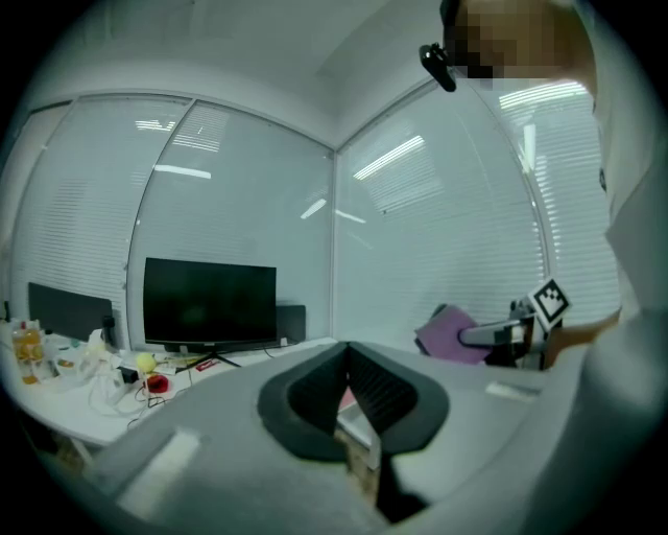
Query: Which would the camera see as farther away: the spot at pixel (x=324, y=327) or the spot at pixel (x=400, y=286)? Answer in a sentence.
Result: The spot at pixel (x=324, y=327) is further away.
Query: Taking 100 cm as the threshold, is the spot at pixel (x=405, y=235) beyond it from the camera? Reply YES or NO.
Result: NO.
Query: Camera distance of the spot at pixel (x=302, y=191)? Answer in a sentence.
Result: It's about 114.3 cm away.
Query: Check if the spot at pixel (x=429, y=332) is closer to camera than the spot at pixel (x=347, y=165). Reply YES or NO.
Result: YES.
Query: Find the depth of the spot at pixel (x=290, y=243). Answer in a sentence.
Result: The camera is 106.7 cm from the spot at pixel (x=290, y=243).
